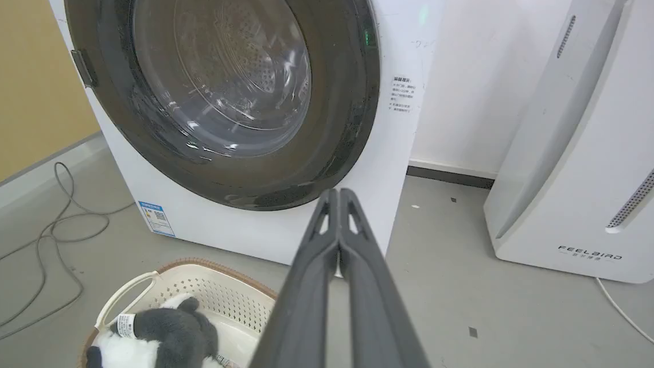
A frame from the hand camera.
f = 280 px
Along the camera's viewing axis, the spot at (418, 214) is 88 centimetres out.
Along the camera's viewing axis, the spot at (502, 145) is 88 centimetres out.
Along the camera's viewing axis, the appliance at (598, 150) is 48 centimetres out.
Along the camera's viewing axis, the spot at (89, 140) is 111 centimetres out.
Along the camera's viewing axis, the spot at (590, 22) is 45 centimetres out.
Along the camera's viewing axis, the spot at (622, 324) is 59 centimetres out.
